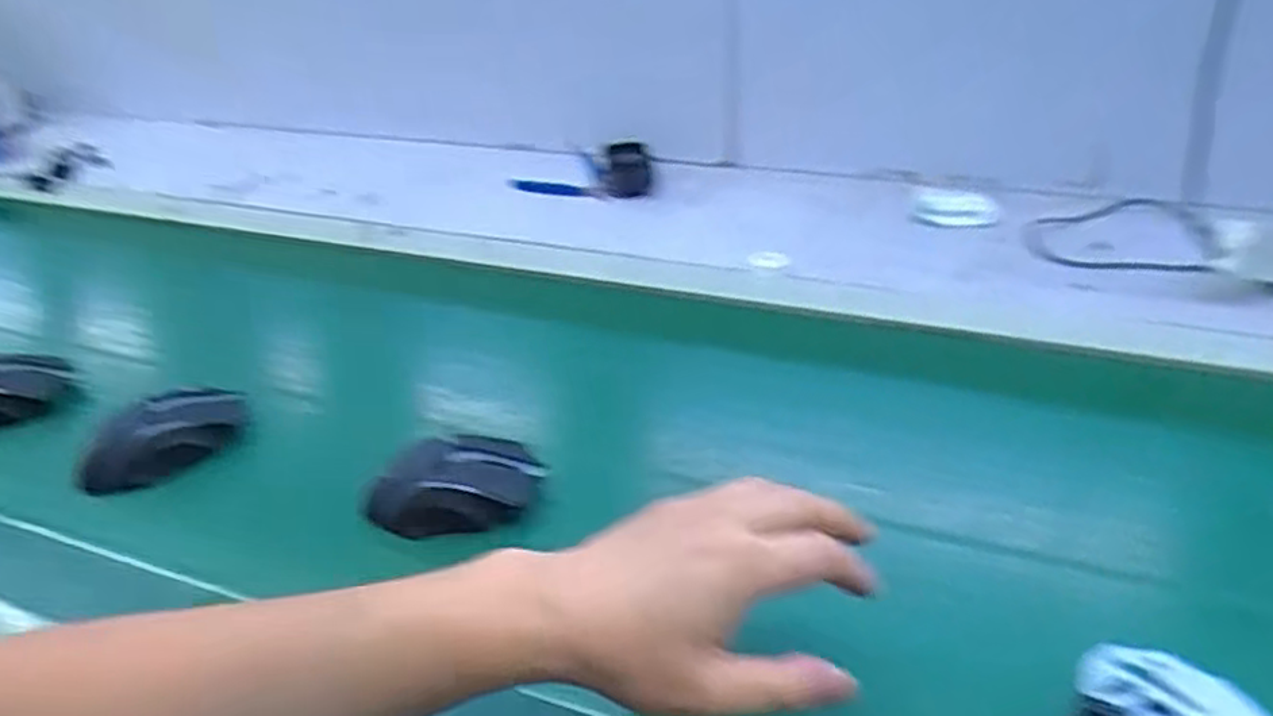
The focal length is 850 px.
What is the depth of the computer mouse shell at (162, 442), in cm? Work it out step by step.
Opposite edges: (76, 479), (244, 395)
Real size ≈ 13.8 cm
Size in pixels = √((244 − 76)² + (479 − 395)²) = 188 px
Distance = focal length × real size ÷ size in pixels = 850 × 13.8 ÷ 188 = 62.4 cm
